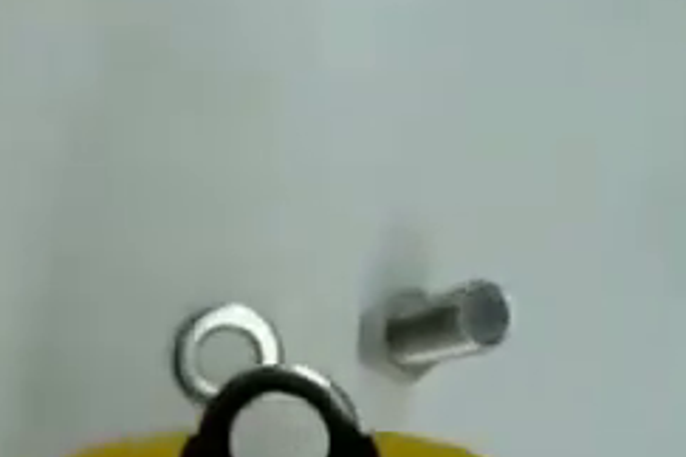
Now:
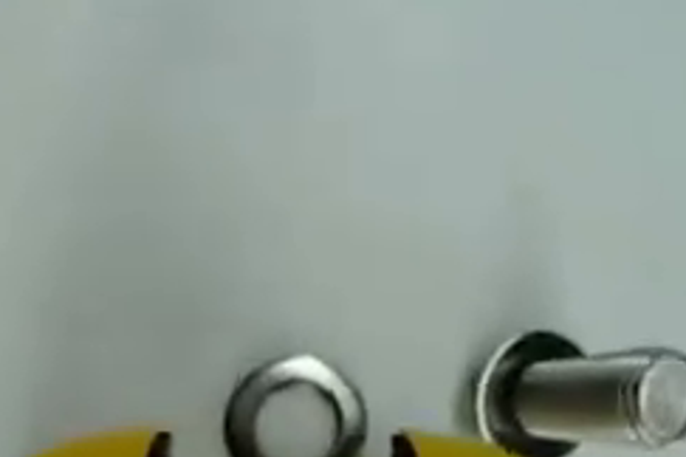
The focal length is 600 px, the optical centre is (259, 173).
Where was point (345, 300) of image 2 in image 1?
[280, 277]
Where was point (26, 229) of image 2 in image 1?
[25, 223]
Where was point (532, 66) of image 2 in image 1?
[437, 87]
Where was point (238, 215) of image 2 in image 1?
[195, 211]
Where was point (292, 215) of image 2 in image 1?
[237, 210]
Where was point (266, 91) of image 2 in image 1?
[217, 111]
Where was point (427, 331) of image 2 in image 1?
[345, 301]
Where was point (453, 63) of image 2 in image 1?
[369, 86]
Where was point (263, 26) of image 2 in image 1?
[215, 57]
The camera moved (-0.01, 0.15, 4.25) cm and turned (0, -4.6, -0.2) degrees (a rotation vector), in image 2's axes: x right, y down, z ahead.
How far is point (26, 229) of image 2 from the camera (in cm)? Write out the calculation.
Match in image 1: (25, 223)
Lens distortion: too large to triangulate
Depth by eye ≈ 15.4 cm
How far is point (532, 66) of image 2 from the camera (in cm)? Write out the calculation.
Match in image 1: (437, 87)
Lens distortion: too large to triangulate
Depth by eye ≈ 17.6 cm
